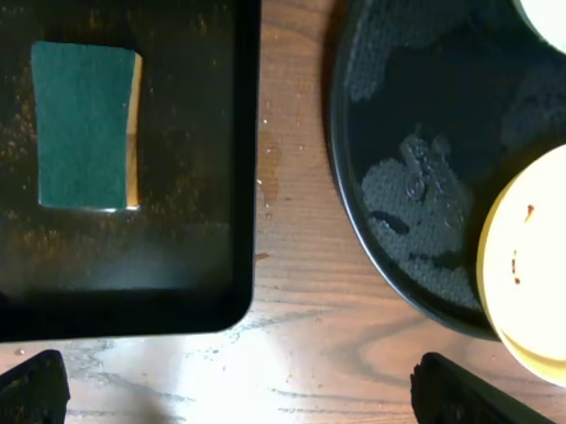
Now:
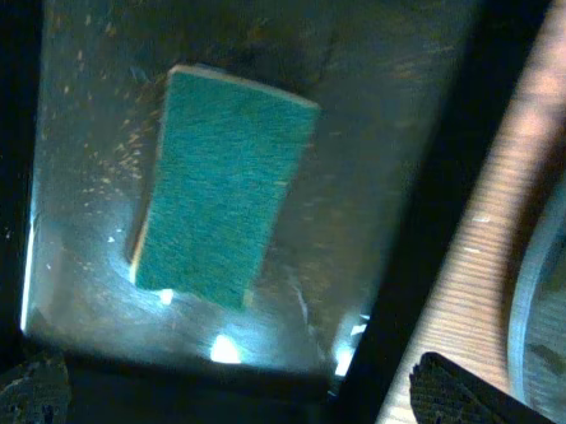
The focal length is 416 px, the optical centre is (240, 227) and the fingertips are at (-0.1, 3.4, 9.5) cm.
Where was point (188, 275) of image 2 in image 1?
[80, 191]
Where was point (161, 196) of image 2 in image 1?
[44, 133]
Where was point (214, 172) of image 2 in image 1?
[78, 110]
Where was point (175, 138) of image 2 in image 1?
[44, 89]
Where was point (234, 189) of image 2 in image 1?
[95, 120]
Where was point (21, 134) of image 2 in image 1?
out of view
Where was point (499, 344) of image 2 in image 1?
[345, 218]
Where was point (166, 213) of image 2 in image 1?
[51, 144]
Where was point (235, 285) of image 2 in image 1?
[116, 188]
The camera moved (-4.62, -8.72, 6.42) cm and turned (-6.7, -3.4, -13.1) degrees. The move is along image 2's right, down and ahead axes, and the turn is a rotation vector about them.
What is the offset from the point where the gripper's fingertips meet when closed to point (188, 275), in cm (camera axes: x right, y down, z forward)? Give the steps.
In image 1: (80, 191)
Lens distortion: small
With the camera's turn undone = (80, 191) rotated by (6.7, 3.4, 13.1) degrees = (122, 110)
Shift in y = 110 - 275 = -165 px
Pixels from centre = 110 - 227 = -117 px
Depth = (focal length × move down - pixels from centre × move ahead) / shift = (416 × (-8.72) - (-117) × 6.42) / (-165) = (-3627.52 - (-751.14)) / (-165) = -2876.38 / (-165) = 17.4 cm
Right of the camera = (x - centre x) × depth / focal length = (188 - 240) × 17.4 / 416 = -2.2 cm
Down from the camera = (y - centre y) × depth / focal length = (275 - 227) × 17.4 / 416 = 2.0 cm
From the fingertips = (right, down, depth) - fingertips = (-2.2, 2.0, 17.4) - (-0.1, 3.4, 9.5) = (-2.1, -1.4, 7.9) cm
Between the fingers? no
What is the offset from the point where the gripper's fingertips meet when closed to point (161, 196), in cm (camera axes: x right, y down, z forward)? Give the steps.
In image 1: (44, 133)
Lens distortion: small
With the camera's turn undone = (44, 133) rotated by (6.7, 3.4, 13.1) degrees = (98, 43)
Shift in y = 43 - 196 = -153 px
Pixels from centre = 43 - 227 = -184 px
Depth = (focal length × move down - pixels from centre × move ahead) / shift = (416 × (-8.72) - (-184) × 6.42) / (-153) = (-3627.52 - (-1181.28)) / (-153) = -2446.24 / (-153) = 16.0 cm
Right of the camera = (x - centre x) × depth / focal length = (161 - 240) × 16.0 / 416 = -3.0 cm
Down from the camera = (y - centre y) × depth / focal length = (196 - 227) × 16.0 / 416 = -1.2 cm
From the fingertips = (right, down, depth) - fingertips = (-3.0, -1.2, 16.0) - (-0.1, 3.4, 9.5) = (-2.9, -4.6, 6.5) cm
Between the fingers? no
